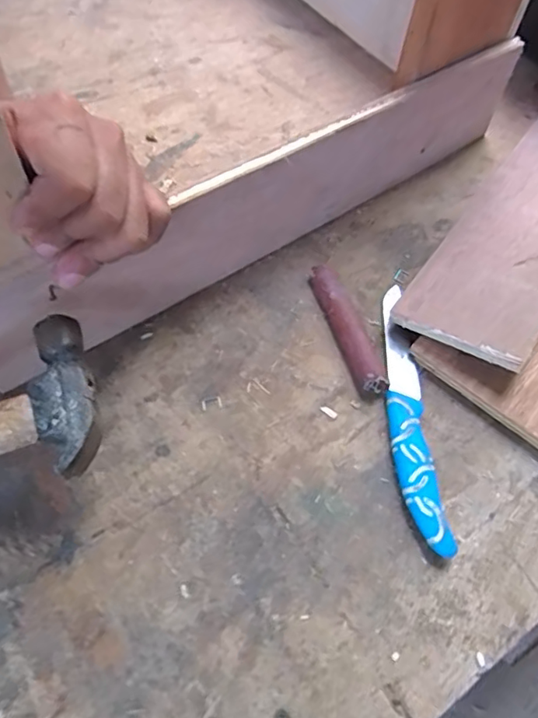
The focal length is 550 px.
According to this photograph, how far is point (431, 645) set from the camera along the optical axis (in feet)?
0.969

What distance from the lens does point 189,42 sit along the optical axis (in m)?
0.544

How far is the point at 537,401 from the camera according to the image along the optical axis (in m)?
0.345

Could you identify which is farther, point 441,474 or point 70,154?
point 441,474

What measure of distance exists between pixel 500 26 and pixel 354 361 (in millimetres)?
286

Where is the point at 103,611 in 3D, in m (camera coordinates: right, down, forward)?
(-0.085, 0.129, 0.303)

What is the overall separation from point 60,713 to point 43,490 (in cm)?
10.9

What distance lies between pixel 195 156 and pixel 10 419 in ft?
0.926

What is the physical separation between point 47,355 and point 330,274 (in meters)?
0.196

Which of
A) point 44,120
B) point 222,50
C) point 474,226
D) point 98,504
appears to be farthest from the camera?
point 222,50

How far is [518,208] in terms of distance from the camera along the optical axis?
0.411 meters

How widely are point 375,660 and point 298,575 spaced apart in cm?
5.5

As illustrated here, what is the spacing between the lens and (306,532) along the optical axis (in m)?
0.323

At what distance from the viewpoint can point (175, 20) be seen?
563mm

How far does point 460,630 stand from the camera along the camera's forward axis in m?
0.298

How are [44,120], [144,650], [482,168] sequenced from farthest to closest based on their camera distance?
[482,168], [144,650], [44,120]

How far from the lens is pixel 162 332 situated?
38.2 cm

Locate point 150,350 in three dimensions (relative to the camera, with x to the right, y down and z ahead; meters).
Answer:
(-0.079, -0.007, 0.375)

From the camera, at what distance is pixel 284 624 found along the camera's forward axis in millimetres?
301

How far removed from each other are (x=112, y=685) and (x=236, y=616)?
2.58 inches

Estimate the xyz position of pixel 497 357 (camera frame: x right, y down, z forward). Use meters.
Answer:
(0.143, -0.002, 0.338)

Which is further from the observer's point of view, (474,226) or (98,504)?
(474,226)

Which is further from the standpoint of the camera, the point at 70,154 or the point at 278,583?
the point at 278,583
